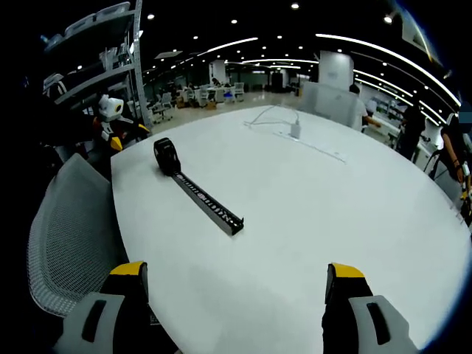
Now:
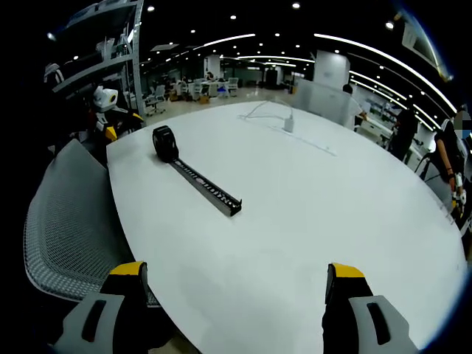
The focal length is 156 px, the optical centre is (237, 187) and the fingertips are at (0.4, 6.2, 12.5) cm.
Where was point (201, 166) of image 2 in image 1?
[203, 179]
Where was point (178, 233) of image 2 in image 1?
[179, 252]
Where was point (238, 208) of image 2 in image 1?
[239, 227]
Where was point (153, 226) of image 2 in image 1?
[153, 244]
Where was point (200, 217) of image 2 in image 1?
[200, 236]
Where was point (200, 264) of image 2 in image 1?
[201, 285]
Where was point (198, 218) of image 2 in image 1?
[198, 237]
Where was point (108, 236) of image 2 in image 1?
[110, 254]
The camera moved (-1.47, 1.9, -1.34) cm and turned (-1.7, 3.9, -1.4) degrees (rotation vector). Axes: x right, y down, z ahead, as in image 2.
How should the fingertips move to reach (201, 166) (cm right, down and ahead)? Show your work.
Match in image 1: (203, 179)
Lens distortion: small
With the camera's turn undone = (203, 179) rotated by (1.7, -3.9, 1.4) degrees = (192, 173)
Disparity in x = 192 - 201 = -9 px, too small to triangulate
Depth ≈ 34.1 cm
Right of the camera ≈ -8.0 cm
Down from the camera ≈ -4.8 cm
From the fingertips = (right, down, depth) - fingertips = (-8.0, -4.8, 34.1) - (0.4, 6.2, 12.5) = (-8.4, -11.0, 21.6) cm
Between the fingers? no
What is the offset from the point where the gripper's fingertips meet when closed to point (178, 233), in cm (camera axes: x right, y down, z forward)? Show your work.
Match in image 1: (179, 252)
Lens distortion: too large to triangulate
Depth ≈ 21.5 cm
Right of the camera ≈ -8.7 cm
Down from the camera ≈ 6.8 cm
From the fingertips = (right, down, depth) - fingertips = (-8.7, 6.8, 21.5) - (0.4, 6.2, 12.5) = (-9.1, 0.6, 9.0) cm
Between the fingers? no
